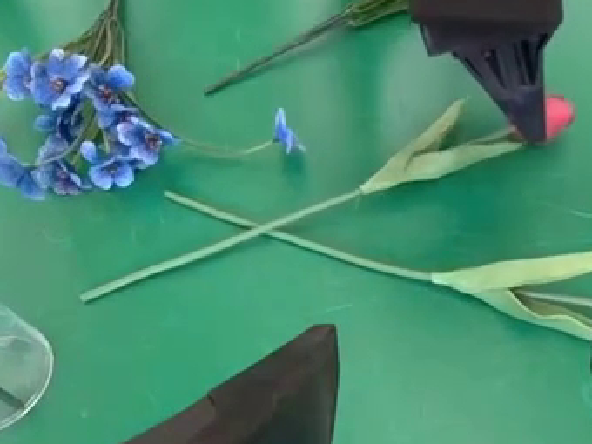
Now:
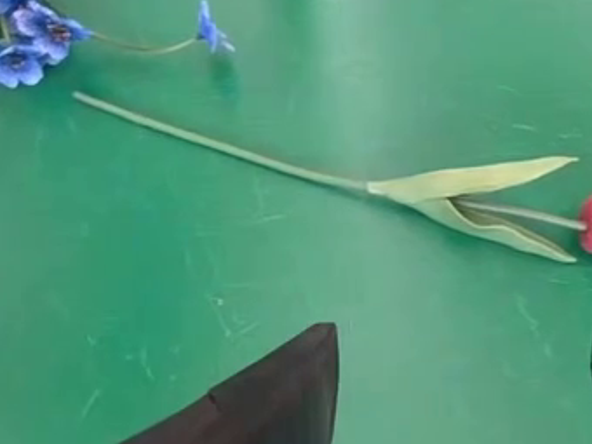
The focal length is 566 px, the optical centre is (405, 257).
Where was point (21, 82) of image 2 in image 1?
[115, 185]
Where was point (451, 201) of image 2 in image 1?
[513, 291]
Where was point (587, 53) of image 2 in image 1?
out of view
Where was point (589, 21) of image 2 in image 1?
out of view
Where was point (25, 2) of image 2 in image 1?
[126, 116]
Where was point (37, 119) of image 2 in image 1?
[133, 216]
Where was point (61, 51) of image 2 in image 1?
[153, 157]
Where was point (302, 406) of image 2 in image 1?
on the gripper
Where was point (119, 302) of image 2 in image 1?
[202, 388]
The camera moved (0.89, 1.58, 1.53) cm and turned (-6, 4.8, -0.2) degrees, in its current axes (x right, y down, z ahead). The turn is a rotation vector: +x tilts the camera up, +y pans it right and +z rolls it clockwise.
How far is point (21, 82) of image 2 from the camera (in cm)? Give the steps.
Match in image 1: (115, 185)
Lens distortion: small
Corrected for the turn = (115, 185) rotated by (6, -4.8, 0.2) degrees = (46, 117)
Disparity in y = 117 - 82 = 35 px
Pixels from centre = 117 - 257 = -140 px
Depth = (focal length * move down - pixels from centre * move ahead) / disparity = (566 * 1.58 - (-140) * 1.53) / 35 = (894.28 - (-214.2)) / 35 = 1108.48 / 35 = 31.7 cm
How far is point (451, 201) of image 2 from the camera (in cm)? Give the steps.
Match in image 1: (513, 291)
Lens distortion: small
Corrected for the turn = (513, 291) rotated by (6, -4.8, 0.2) degrees = (464, 232)
Disparity in y = 232 - 201 = 31 px
Pixels from centre = 232 - 257 = -25 px
Depth = (focal length * move down - pixels from centre * move ahead) / disparity = (566 * 1.58 - (-25) * 1.53) / 31 = (894.28 - (-38.25)) / 31 = 932.53 / 31 = 30.1 cm
